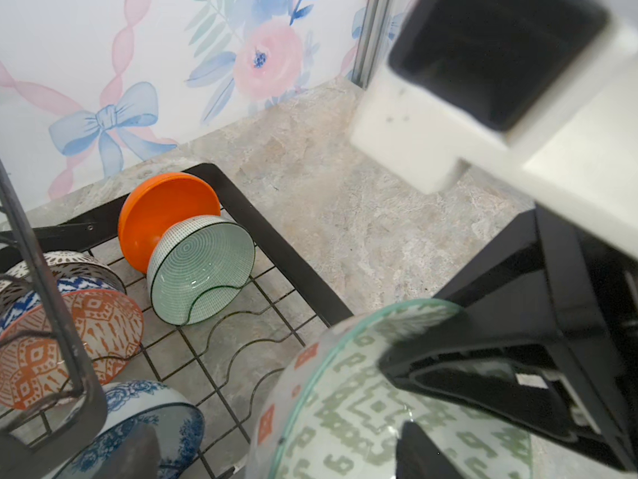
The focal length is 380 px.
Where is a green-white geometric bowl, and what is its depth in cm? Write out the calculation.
Location: (205, 251)
Opposite edges: (171, 323), (224, 218)
Size in pixels = √((224 - 171)² + (323 - 218)²) = 118 px
Physical size ≈ 11.1 cm
Distance = focal length · physical size / size in pixels = 380 · 11.1 / 118 = 35.7 cm
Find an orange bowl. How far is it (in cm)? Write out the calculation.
Location: (172, 197)
Opposite edges: (120, 246), (203, 181)
Size in pixels = √((203 - 120)² + (246 - 181)²) = 105 px
Physical size ≈ 10.4 cm
Distance = focal length · physical size / size in pixels = 380 · 10.4 / 105 = 37.6 cm
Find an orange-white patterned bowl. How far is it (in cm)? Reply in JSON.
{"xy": [26, 373], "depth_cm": 32.1}
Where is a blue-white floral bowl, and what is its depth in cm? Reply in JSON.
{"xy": [142, 401], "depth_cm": 24.5}
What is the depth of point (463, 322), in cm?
12.8
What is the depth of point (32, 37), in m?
0.394
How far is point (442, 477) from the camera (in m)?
0.078
